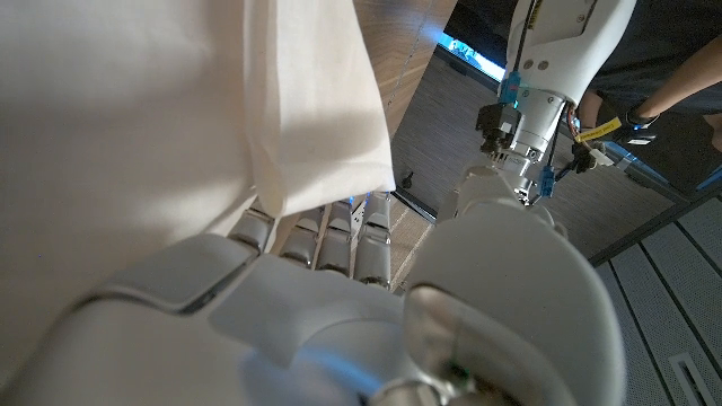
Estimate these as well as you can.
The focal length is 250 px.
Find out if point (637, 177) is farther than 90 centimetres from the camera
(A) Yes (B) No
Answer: A
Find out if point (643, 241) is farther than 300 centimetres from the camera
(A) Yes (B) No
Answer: B
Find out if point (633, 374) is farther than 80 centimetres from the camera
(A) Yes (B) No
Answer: A
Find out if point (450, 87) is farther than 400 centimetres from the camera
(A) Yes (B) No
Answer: B
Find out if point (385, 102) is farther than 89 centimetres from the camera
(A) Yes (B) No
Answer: B
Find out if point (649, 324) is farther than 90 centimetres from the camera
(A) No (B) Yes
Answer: B
